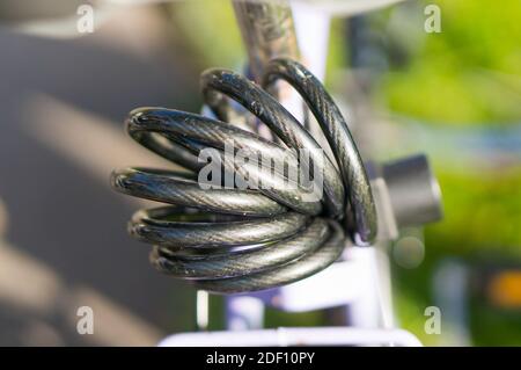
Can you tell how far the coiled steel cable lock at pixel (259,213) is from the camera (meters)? About 0.411 meters
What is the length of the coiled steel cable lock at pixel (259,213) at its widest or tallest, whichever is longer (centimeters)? About 15.5 centimeters
